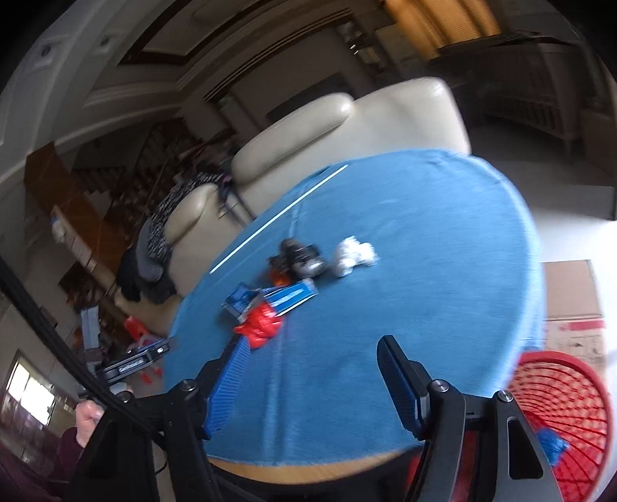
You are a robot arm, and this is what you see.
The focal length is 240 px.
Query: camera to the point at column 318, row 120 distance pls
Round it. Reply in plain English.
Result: Along the camera's viewing axis, the point at column 318, row 120 is 0.73 m out.
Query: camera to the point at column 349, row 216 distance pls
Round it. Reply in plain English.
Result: Along the camera's viewing axis, the point at column 349, row 216 is 0.49 m out.
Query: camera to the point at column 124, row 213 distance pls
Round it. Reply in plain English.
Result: Along the camera's viewing axis, the point at column 124, row 213 is 2.32 m out.
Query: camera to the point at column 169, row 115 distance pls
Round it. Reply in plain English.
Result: Along the camera's viewing axis, the point at column 169, row 115 is 3.78 m out.
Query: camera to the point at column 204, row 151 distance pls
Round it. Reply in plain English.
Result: Along the camera's viewing axis, the point at column 204, row 151 is 3.07 m out.
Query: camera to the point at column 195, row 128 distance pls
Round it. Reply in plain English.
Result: Along the camera's viewing axis, the point at column 195, row 128 is 4.21 m out.
